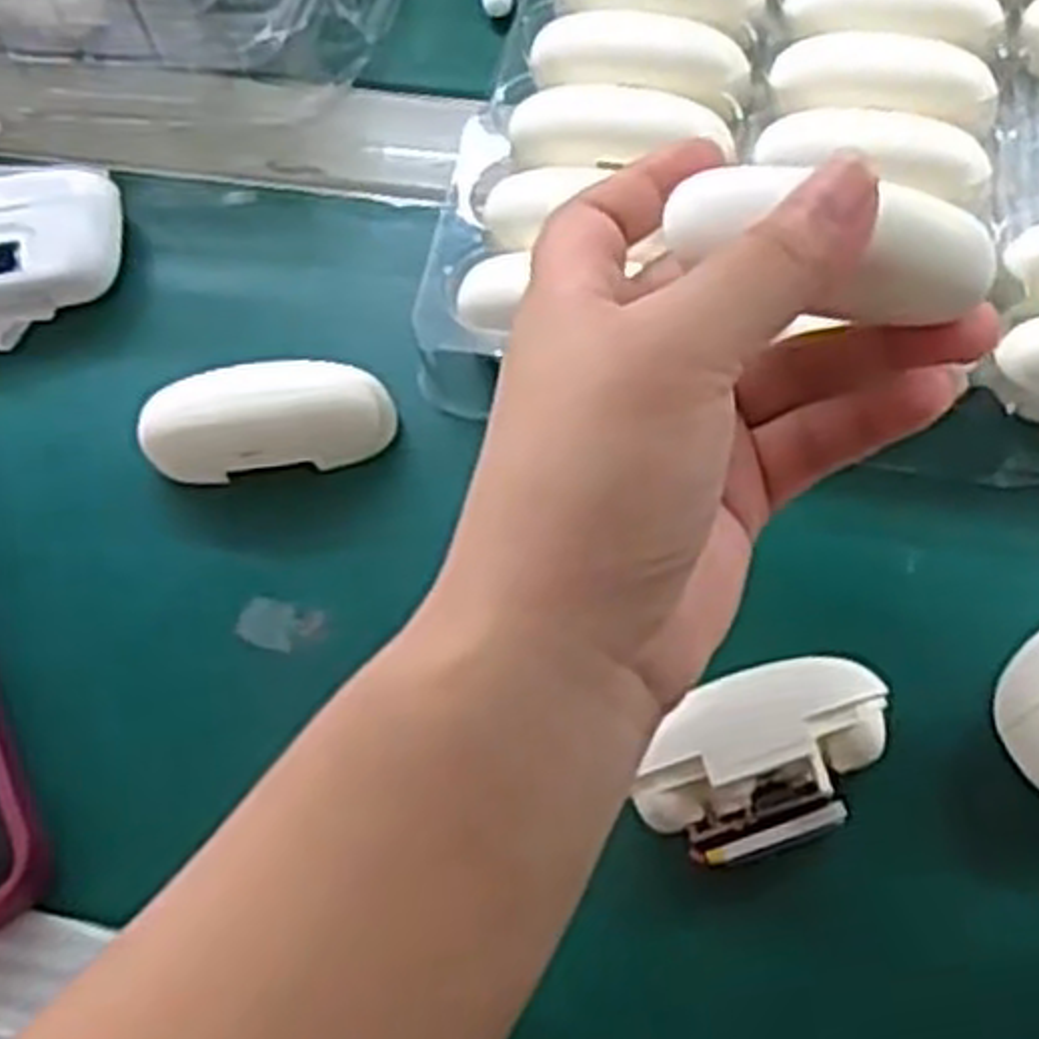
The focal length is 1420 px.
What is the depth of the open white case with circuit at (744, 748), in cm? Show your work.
Edge pixels: (632, 801), (888, 707)
True size ≈ 6.5 cm
Size in the image = sqrt((888 - 632)^2 + (801 - 707)^2) = 273 px
Depth = focal length * true size / size in the image = 1420 * 6.5 / 273 = 33.8 cm
